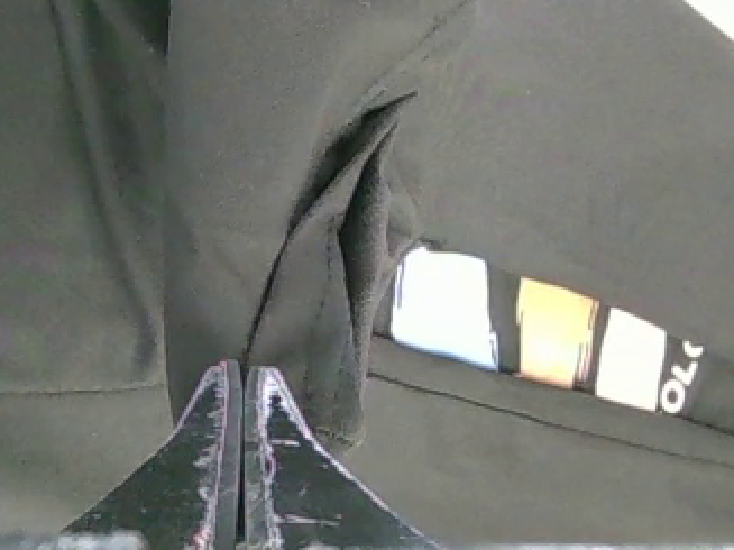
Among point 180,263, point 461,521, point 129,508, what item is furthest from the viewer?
point 461,521

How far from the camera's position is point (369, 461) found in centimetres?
28.3

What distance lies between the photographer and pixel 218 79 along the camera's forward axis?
17.3 centimetres

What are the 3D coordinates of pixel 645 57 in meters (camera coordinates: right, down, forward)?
(0.091, -0.072, 0.304)

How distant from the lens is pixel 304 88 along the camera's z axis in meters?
0.17

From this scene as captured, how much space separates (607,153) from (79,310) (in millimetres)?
180

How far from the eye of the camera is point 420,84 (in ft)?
0.65

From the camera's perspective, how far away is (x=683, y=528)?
385 mm

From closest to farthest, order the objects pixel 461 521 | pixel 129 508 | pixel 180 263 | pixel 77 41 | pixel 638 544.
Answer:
pixel 129 508 < pixel 180 263 < pixel 77 41 < pixel 461 521 < pixel 638 544

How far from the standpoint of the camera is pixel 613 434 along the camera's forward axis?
34.4 centimetres

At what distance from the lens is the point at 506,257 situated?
29.5cm

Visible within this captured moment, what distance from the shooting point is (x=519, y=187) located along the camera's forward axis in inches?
11.25

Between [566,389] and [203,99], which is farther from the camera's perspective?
[566,389]

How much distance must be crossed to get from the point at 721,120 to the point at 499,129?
100 millimetres

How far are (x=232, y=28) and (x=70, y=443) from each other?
0.387 ft

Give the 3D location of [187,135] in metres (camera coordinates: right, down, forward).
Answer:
(-0.036, -0.028, 0.171)

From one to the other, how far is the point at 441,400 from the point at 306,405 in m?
0.13

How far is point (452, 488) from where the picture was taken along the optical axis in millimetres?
306

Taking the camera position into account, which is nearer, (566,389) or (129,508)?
(129,508)

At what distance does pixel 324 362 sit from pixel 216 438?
0.210ft

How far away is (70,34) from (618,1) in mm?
178

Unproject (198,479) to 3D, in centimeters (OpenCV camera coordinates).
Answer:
(-1.8, 2.2, 9.4)
